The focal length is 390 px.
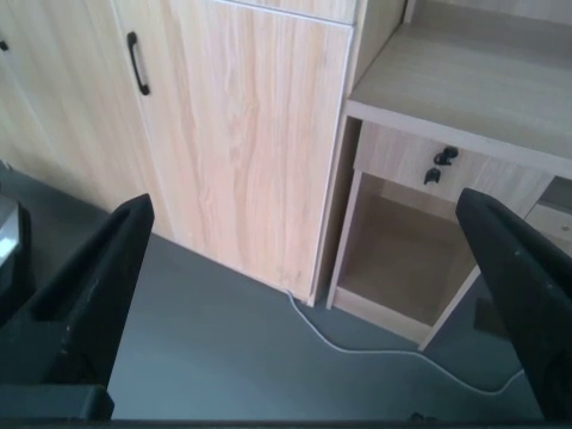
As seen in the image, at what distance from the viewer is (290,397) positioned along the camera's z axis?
0.907 m

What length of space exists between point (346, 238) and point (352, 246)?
135 millimetres

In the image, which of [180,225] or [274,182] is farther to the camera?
[180,225]

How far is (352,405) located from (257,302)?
34.4cm

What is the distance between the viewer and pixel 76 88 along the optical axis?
815 millimetres

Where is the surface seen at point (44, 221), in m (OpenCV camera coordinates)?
(-0.758, 0.021, 1.180)

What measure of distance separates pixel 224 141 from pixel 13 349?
0.689 meters

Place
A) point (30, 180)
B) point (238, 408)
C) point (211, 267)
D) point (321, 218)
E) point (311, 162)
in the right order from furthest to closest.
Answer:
point (30, 180) → point (211, 267) → point (238, 408) → point (321, 218) → point (311, 162)

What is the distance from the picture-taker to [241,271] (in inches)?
40.70

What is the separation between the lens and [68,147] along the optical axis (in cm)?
98.3

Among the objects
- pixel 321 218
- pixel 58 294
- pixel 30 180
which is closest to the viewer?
pixel 58 294

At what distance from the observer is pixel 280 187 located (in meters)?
0.757

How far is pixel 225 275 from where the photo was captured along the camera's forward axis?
1103 millimetres

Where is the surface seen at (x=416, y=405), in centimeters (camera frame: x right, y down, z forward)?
(30.1, 44.5, 91.0)

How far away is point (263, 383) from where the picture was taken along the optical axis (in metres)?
0.924

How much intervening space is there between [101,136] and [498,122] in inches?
31.45

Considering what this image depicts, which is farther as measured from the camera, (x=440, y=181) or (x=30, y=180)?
(x=30, y=180)

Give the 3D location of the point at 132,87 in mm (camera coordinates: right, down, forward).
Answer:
(-297, -244, 742)

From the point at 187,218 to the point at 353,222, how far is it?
0.416 meters

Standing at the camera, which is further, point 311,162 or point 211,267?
point 211,267

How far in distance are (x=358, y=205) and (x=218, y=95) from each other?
0.335m

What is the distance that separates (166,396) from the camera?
2.932 ft

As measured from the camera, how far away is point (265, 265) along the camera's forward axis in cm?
96.3
